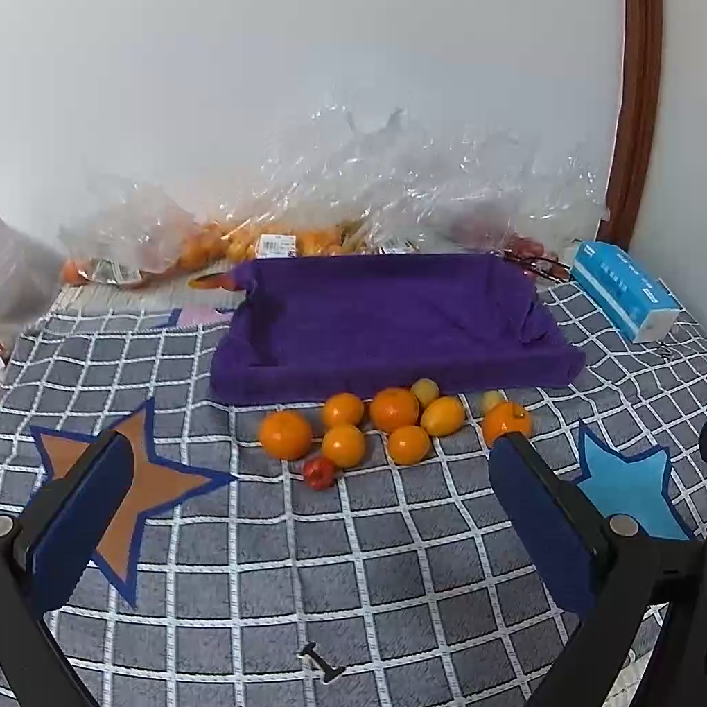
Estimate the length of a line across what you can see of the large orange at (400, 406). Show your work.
Actual span: about 4.2 cm
Edges: (370, 417), (417, 400)
Span in pixels = sqrt((417 - 370)^2 + (417 - 400)^2) = 50 px
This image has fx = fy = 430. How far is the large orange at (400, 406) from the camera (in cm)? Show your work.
Depth = focal length * actual span / span in pixels = 430 * 4.2 / 50 = 36.1 cm
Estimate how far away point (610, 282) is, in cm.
45.9
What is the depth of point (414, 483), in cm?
30.4
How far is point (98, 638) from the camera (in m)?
0.191
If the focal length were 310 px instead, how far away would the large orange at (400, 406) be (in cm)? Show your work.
Depth = focal length * actual span / span in pixels = 310 * 4.2 / 50 = 26.0 cm
